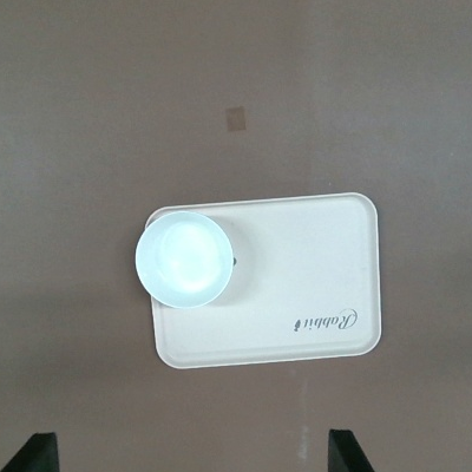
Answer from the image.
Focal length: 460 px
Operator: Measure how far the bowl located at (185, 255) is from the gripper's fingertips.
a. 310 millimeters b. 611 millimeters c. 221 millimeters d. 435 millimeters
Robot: d
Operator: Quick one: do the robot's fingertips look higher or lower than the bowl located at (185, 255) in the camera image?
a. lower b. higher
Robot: a
